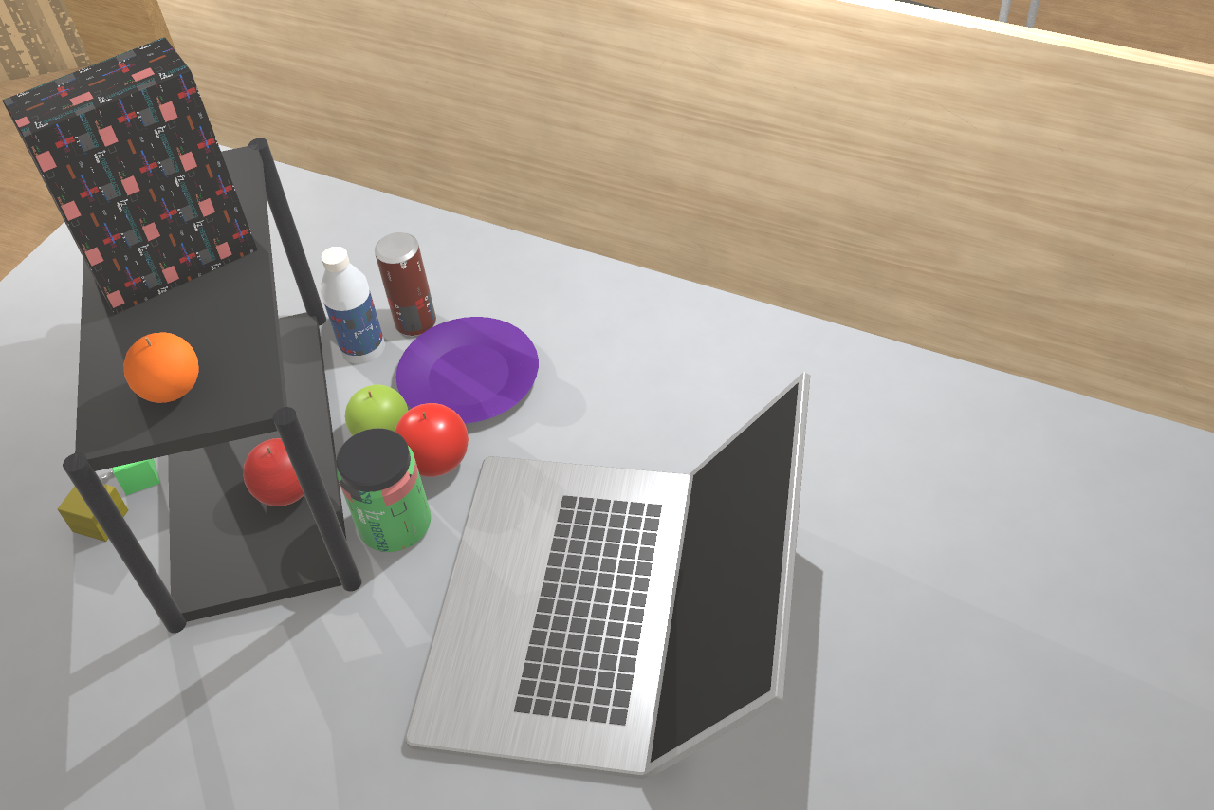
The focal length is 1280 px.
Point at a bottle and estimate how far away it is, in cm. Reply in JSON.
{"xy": [350, 308], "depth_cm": 151.6}
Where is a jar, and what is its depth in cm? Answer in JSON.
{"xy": [383, 489], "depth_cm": 132.1}
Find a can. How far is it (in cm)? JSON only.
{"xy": [405, 283], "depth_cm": 153.8}
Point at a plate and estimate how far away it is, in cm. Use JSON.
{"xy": [469, 367], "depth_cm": 156.7}
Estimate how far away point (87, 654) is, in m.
1.345
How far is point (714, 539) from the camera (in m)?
1.292
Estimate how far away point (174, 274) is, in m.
1.274
